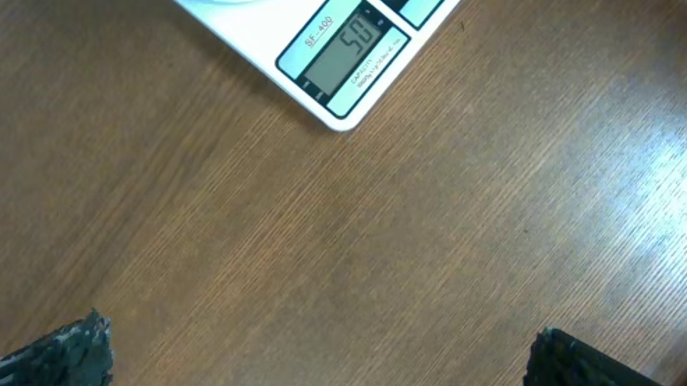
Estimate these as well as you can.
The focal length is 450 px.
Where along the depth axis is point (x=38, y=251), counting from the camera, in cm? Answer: 29.5 centimetres
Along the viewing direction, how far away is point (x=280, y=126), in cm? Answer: 29.6 centimetres
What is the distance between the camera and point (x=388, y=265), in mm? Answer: 288 millimetres
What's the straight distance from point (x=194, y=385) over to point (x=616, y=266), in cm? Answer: 27.5 centimetres
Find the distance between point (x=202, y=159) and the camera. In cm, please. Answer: 29.6 centimetres
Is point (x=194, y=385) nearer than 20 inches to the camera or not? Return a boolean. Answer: True
